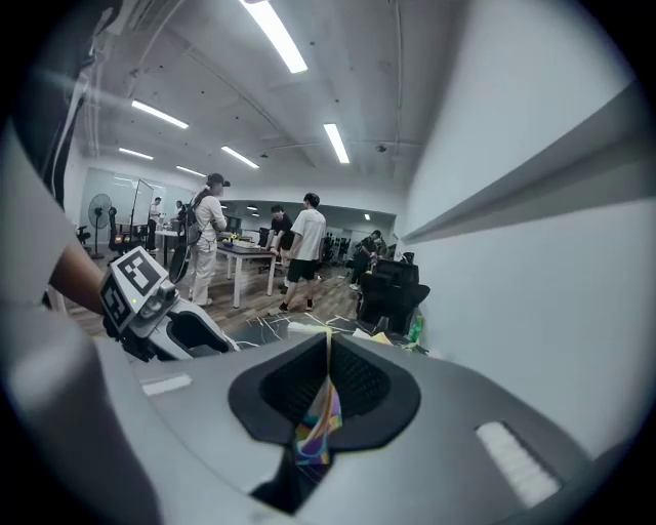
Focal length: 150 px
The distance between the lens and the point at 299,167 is 436.5 centimeters.
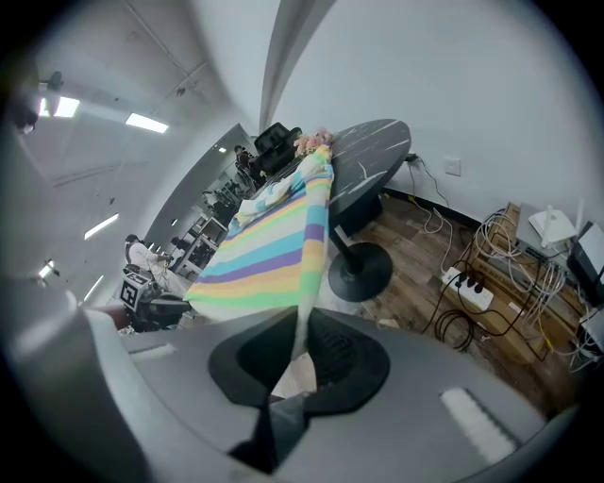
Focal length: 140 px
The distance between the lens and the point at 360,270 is 84.8 centimeters.
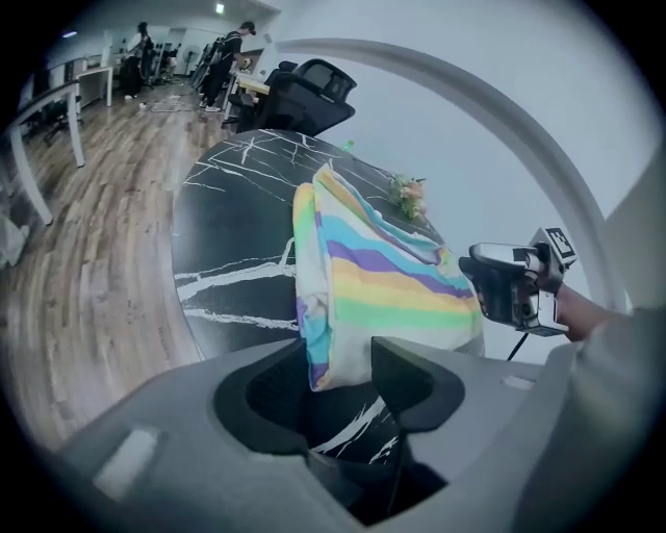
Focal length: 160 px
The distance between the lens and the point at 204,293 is 8.7 centimeters.
